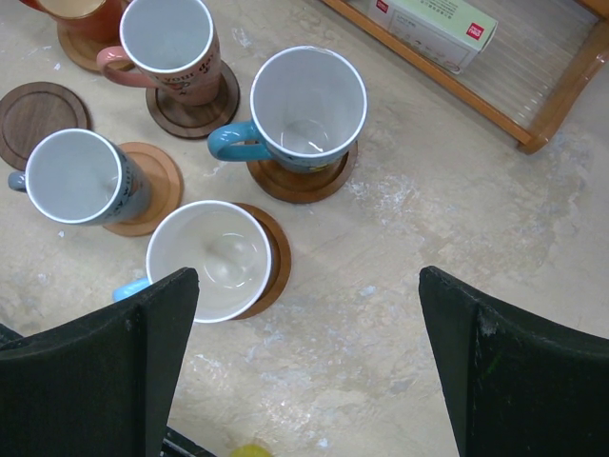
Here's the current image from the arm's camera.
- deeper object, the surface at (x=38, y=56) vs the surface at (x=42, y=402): surface at (x=38, y=56)
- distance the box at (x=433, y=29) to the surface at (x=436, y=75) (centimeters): 4.3
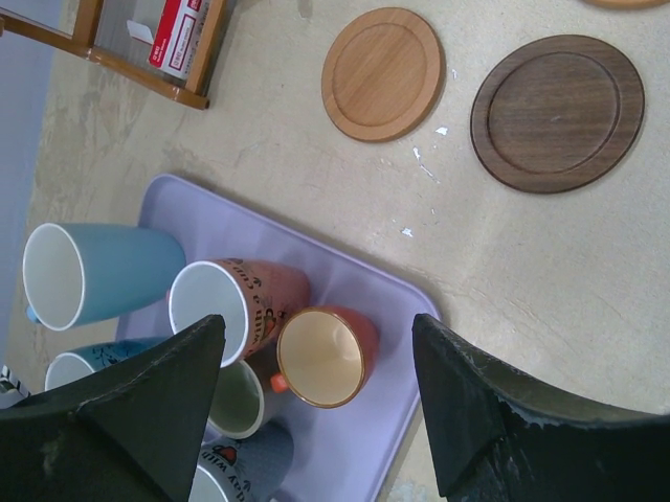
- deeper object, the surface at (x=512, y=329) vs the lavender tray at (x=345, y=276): lavender tray at (x=345, y=276)
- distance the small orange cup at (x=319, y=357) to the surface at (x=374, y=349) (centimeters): 4.7
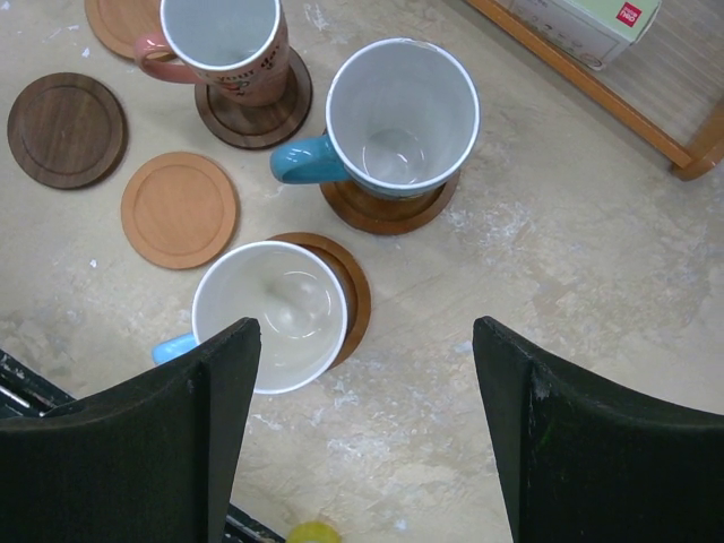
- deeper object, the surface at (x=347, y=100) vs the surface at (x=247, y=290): surface at (x=247, y=290)
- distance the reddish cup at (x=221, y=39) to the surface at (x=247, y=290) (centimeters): 17.6
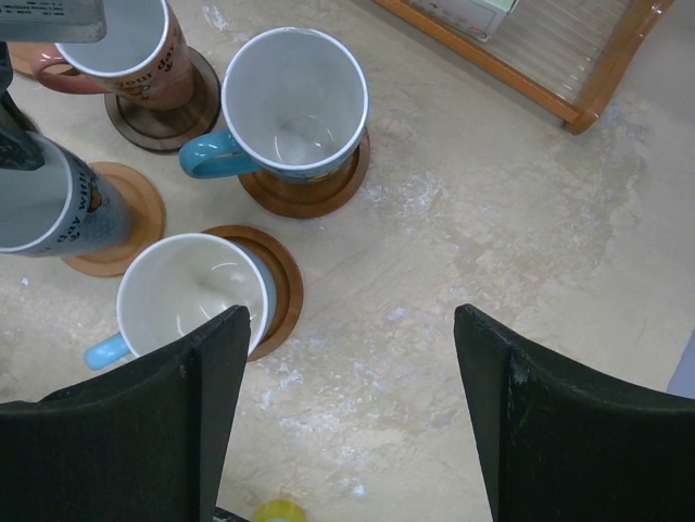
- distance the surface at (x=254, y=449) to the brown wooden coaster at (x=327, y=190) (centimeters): 21.9
